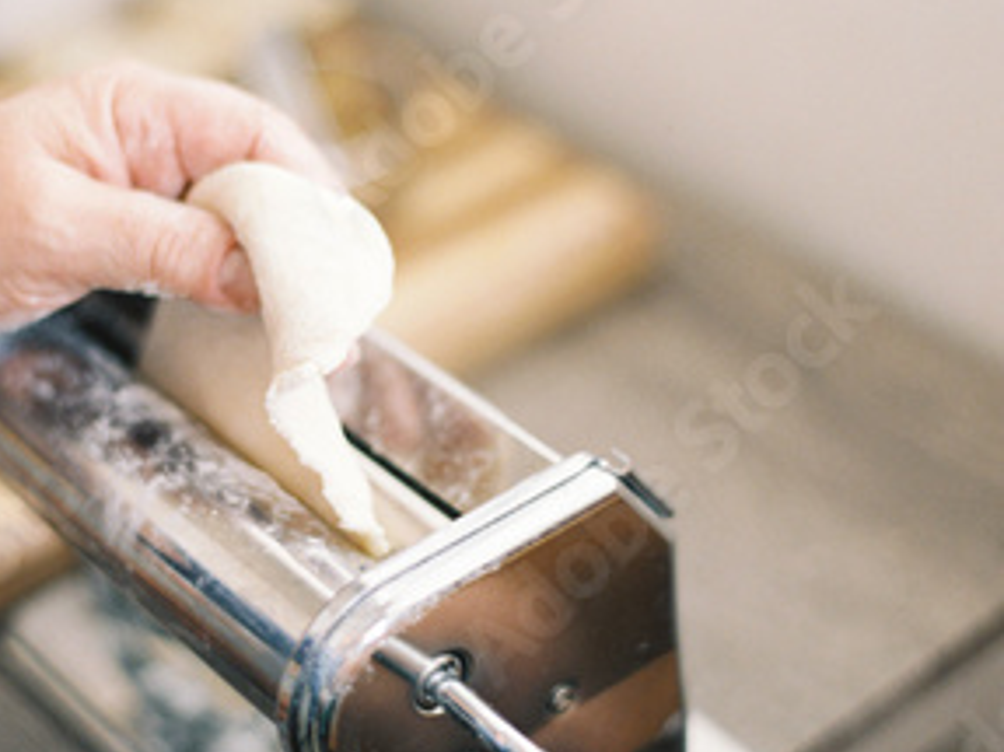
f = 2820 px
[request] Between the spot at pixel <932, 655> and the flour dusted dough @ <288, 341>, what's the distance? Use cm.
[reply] 32.0 cm
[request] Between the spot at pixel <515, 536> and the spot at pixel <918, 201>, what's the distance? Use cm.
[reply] 38.5 cm
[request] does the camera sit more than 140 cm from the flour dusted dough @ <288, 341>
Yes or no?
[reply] no
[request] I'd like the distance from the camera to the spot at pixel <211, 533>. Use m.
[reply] 0.716 m
